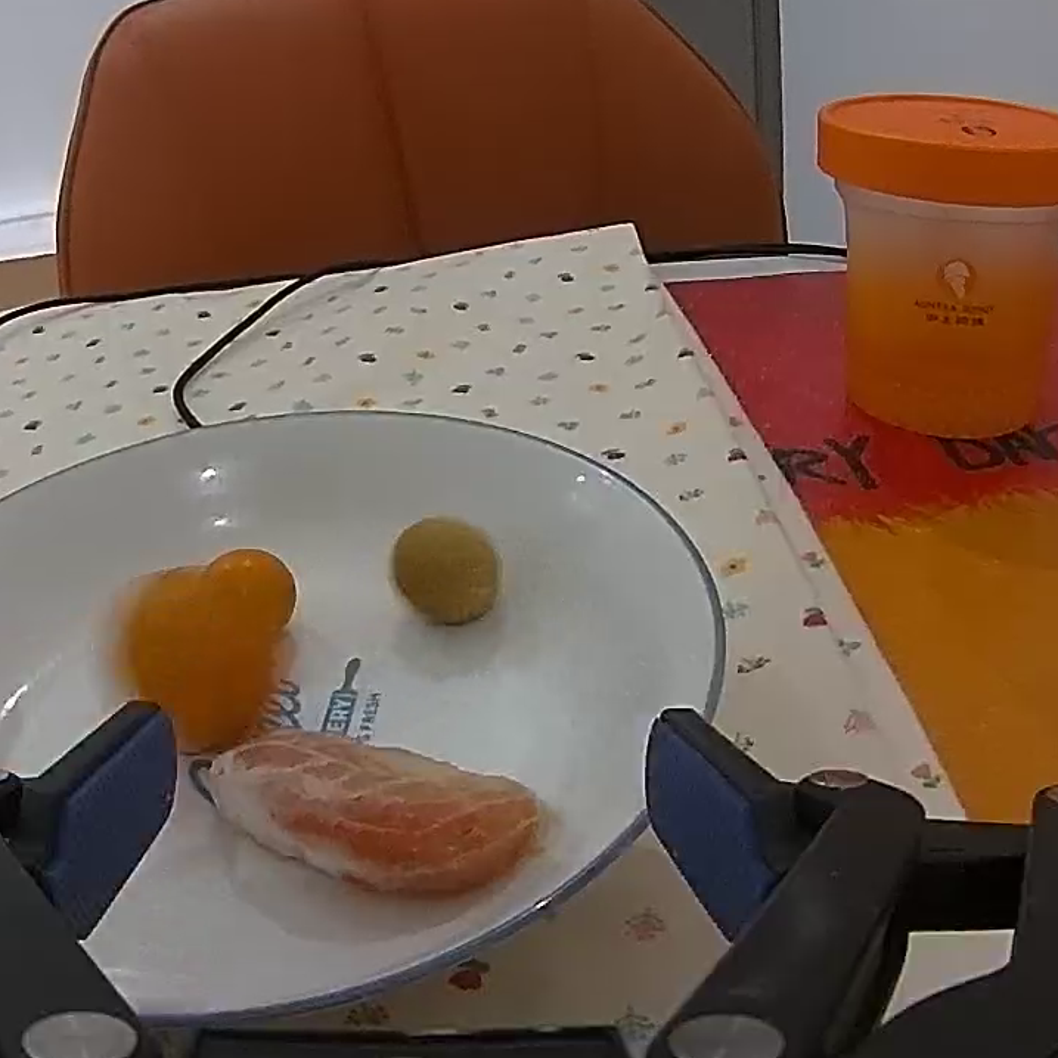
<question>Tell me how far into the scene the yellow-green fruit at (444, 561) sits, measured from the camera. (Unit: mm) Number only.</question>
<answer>271</answer>
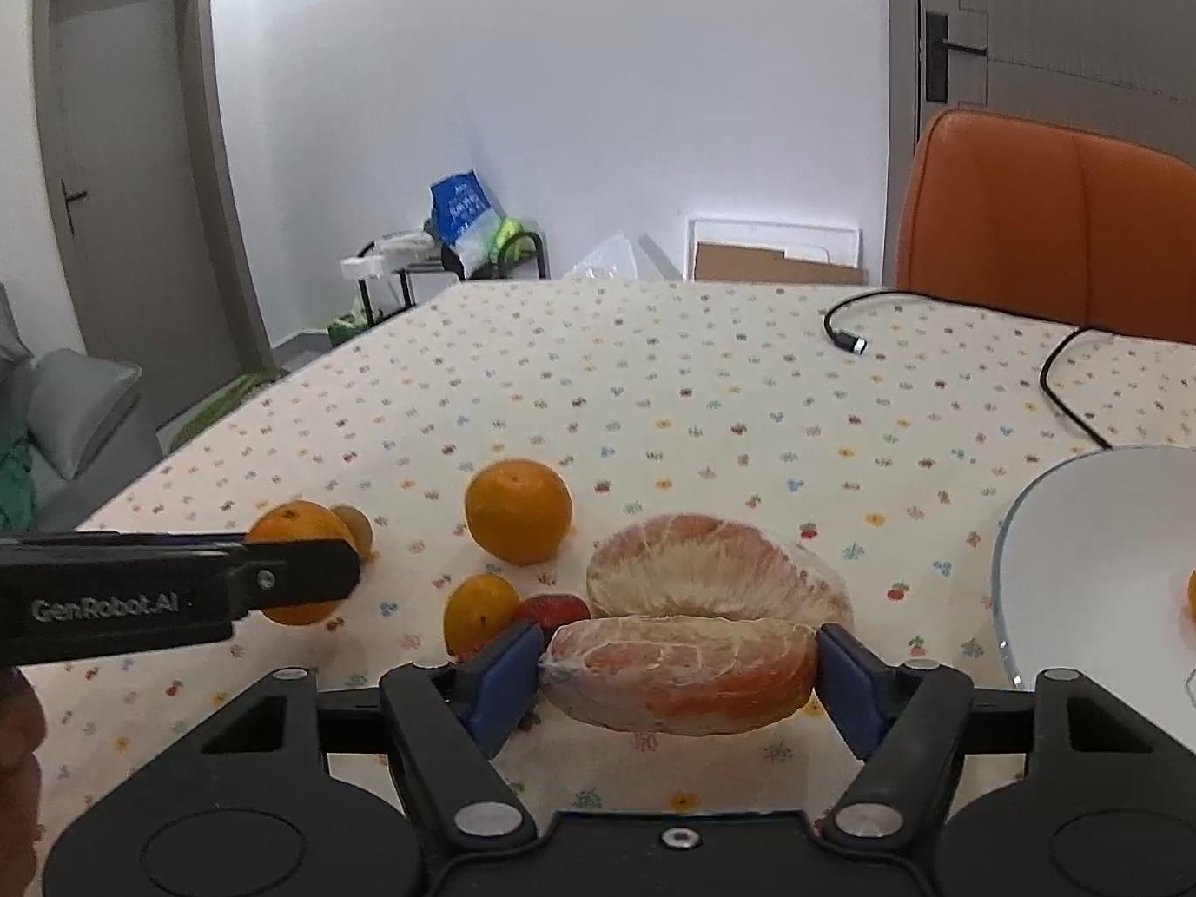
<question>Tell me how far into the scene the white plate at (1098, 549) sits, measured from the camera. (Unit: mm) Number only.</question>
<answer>194</answer>
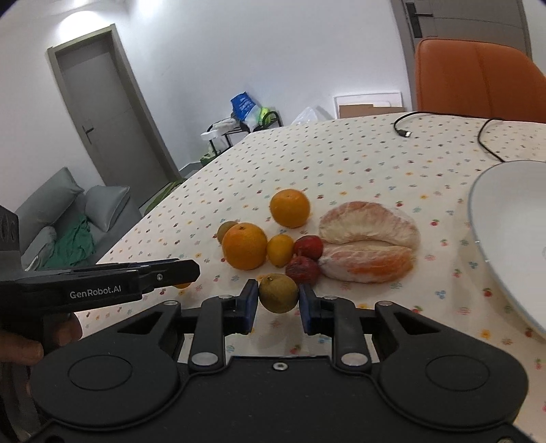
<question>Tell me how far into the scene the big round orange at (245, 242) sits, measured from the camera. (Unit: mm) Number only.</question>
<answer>210</answer>
